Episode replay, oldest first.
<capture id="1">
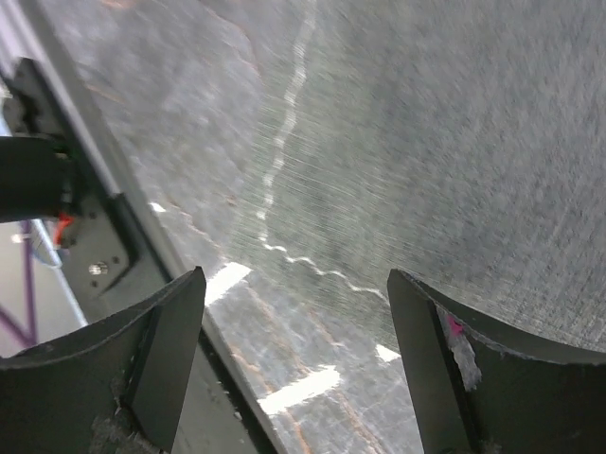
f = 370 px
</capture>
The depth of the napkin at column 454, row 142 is 15 cm.
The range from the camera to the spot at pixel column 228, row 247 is 23 cm.
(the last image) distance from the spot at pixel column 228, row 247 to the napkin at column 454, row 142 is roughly 14 cm
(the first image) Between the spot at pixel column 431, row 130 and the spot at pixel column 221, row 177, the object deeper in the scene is the spot at pixel column 221, row 177.
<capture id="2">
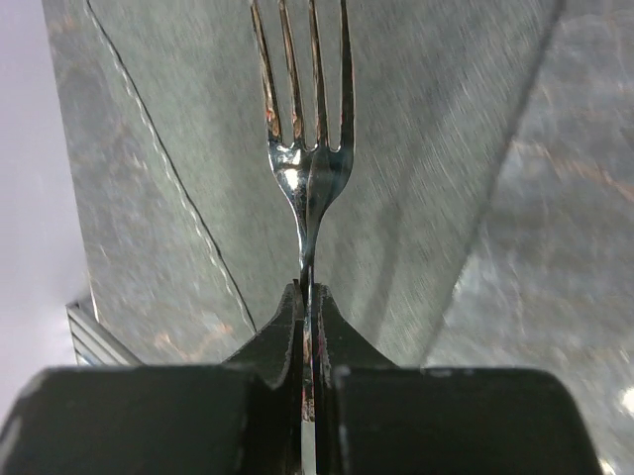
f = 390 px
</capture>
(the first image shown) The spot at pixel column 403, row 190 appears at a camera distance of 17 cm.
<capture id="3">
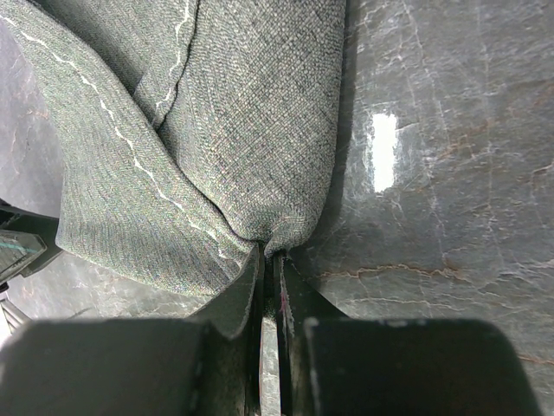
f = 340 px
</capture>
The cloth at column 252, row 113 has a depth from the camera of 13 cm.
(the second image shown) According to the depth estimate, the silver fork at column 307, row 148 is 13 cm from the camera.
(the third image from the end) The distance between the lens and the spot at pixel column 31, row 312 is 37 cm.
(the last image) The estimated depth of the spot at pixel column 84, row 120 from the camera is 21 cm.
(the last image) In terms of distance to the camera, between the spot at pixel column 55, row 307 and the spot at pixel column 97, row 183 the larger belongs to the spot at pixel column 55, row 307.
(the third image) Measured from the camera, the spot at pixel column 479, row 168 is 10 cm away.
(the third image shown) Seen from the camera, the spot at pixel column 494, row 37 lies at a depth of 9 cm.
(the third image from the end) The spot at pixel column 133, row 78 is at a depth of 25 cm.
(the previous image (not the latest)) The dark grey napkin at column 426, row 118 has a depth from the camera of 16 cm.
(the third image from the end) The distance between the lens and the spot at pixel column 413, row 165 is 16 cm.
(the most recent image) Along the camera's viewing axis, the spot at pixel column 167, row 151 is 17 cm out.
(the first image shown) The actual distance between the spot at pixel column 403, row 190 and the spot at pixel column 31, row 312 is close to 39 cm.
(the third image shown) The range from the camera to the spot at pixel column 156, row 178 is 17 cm.
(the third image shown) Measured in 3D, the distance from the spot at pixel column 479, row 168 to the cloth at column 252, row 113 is 8 cm.
